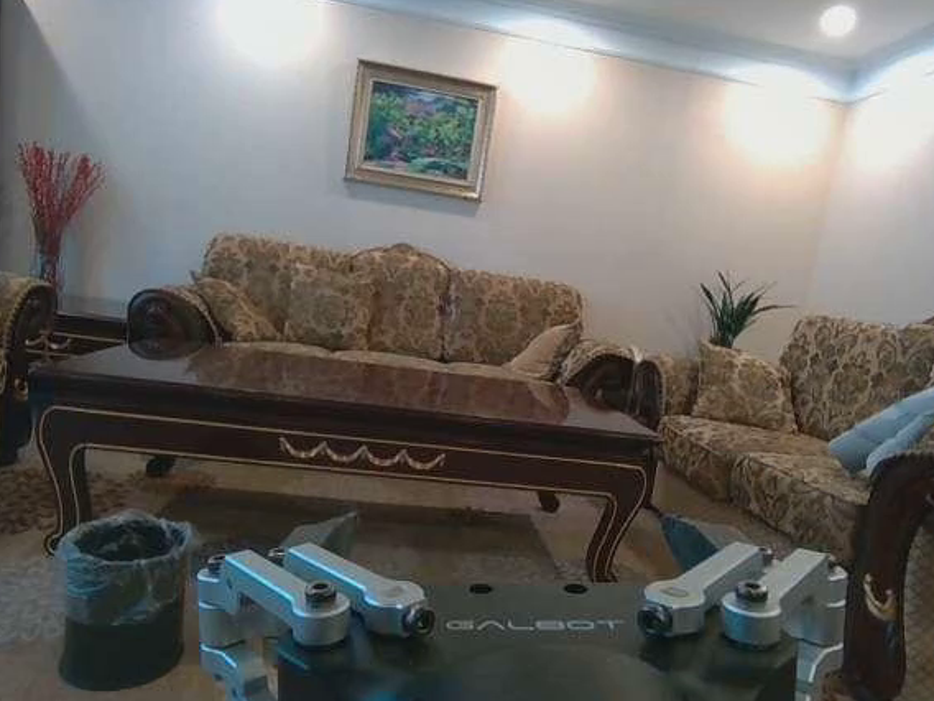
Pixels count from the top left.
how long the bin is (meters)? Roughly is fine.
0.3 m

The table is how far from the camera (meters)? Roughly is fine.
1.7 m

Compute the depth of the bin in camera coordinates. Measure in meters. Roughly is fine.
1.2 m

